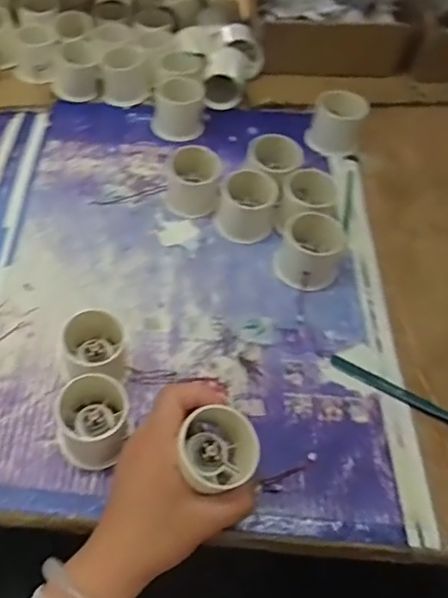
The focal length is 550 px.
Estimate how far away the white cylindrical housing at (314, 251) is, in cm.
50.4
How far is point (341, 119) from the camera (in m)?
0.585
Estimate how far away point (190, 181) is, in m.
0.528
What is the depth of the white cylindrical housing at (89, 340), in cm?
45.0
